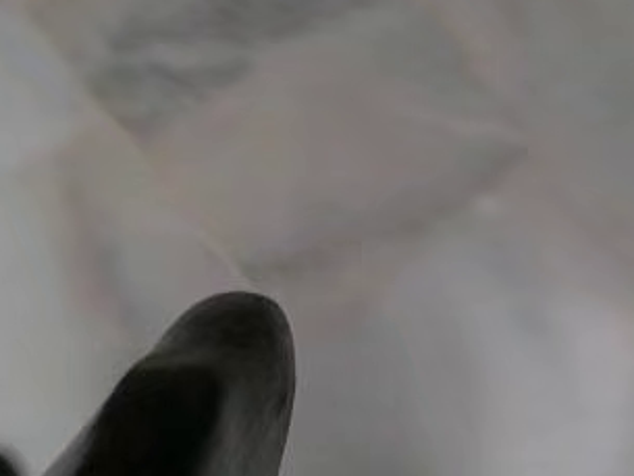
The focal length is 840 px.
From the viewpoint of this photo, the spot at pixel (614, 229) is 0.642 metres away.
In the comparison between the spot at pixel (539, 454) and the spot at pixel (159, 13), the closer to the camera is the spot at pixel (539, 454).
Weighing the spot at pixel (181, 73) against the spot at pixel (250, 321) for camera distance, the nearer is the spot at pixel (250, 321).
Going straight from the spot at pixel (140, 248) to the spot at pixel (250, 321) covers 0.624 metres.
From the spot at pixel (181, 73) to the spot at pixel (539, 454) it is 0.430 metres.
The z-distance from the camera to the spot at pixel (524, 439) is 0.624 metres.
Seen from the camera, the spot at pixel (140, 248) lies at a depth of 0.708 metres.
